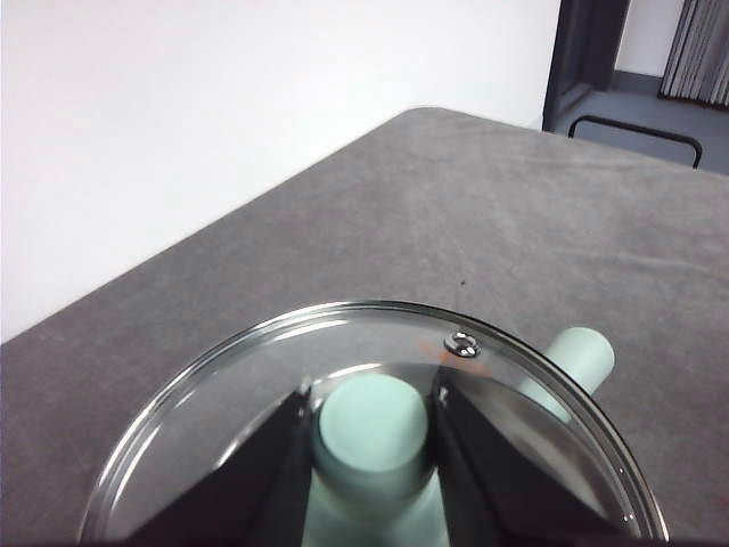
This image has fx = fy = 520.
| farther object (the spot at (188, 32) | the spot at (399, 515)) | The spot at (188, 32) |
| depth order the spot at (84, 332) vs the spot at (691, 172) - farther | The spot at (691, 172) |
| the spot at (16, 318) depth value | 46.1 cm |
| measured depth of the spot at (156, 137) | 50.8 cm |
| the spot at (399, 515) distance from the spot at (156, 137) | 48.4 cm |
